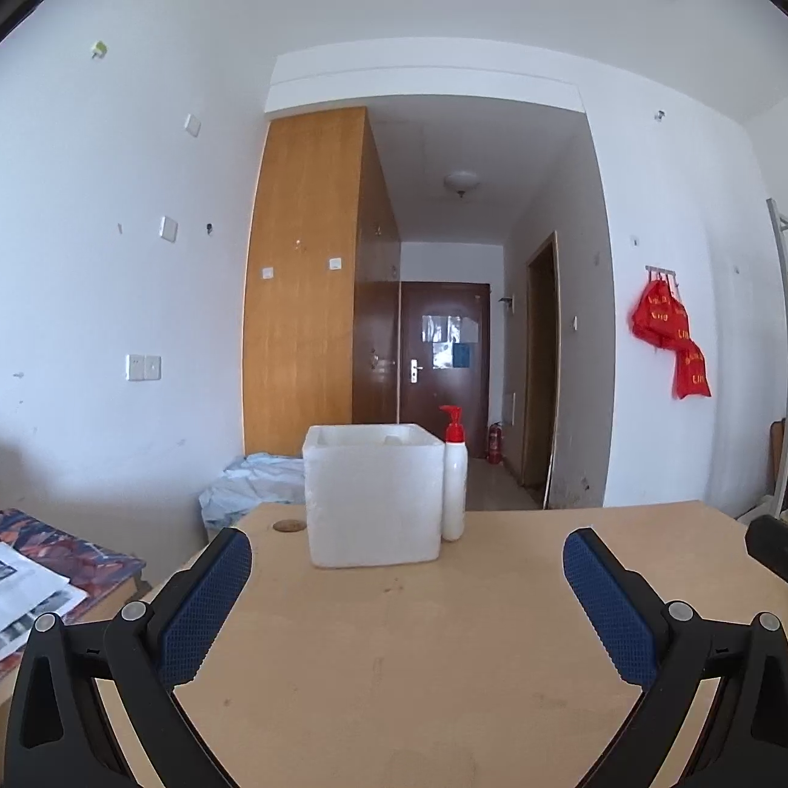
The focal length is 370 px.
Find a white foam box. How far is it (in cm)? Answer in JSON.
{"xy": [374, 494], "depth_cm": 43.5}
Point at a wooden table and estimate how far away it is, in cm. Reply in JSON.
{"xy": [434, 637], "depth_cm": 31.3}
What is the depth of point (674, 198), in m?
1.38
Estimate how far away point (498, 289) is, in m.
4.00
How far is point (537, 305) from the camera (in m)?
2.92
